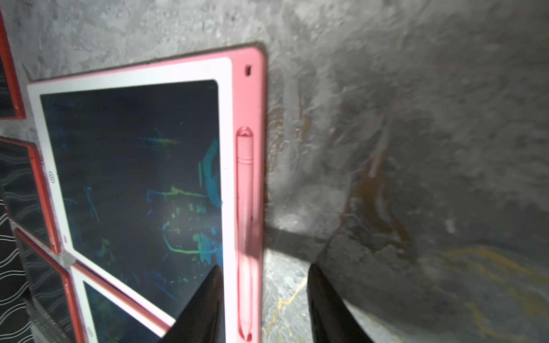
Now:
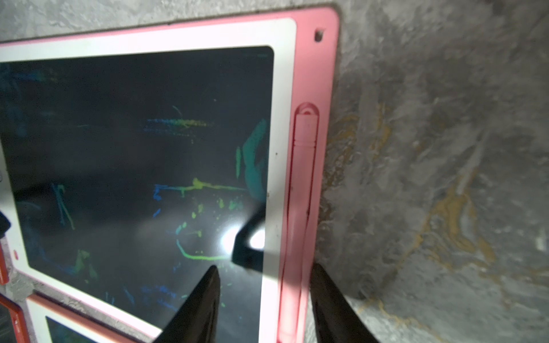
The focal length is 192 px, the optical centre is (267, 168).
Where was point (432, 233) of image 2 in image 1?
[352, 215]
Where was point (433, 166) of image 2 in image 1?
[347, 151]
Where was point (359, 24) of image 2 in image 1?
[278, 26]
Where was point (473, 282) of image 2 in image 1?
[392, 263]
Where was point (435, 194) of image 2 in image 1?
[352, 177]
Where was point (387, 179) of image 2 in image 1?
[311, 164]
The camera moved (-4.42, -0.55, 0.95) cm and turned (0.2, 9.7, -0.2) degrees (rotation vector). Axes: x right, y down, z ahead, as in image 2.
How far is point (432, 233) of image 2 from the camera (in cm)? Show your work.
Same point in image 1: (352, 215)
Lens distortion: small
Without the rotation = (352, 215) rotated by (-0.2, -9.7, 0.2) degrees = (315, 213)
Disparity in x = 315 − 432 = -117 px
Pixels from centre = 315 − 267 = 48 px
Depth = (focal length × move right − pixels from centre × move ahead) ÷ disparity = (192 × (-4.42) − 48 × 0.95) ÷ (-117) = (-848.64 − 45.6) ÷ (-117) = -894.24 ÷ (-117) = 7.6 cm
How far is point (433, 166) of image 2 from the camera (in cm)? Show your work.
Same point in image 1: (347, 151)
Lens distortion: small
Without the rotation = (347, 151) rotated by (-0.2, -9.7, 0.2) degrees = (311, 153)
Disparity in x = 311 − 433 = -122 px
Pixels from centre = 311 − 267 = 44 px
Depth = (focal length × move right − pixels from centre × move ahead) ÷ disparity = (192 × (-4.42) − 44 × 0.95) ÷ (-122) = (-848.64 − 41.8) ÷ (-122) = -890.44 ÷ (-122) = 7.3 cm
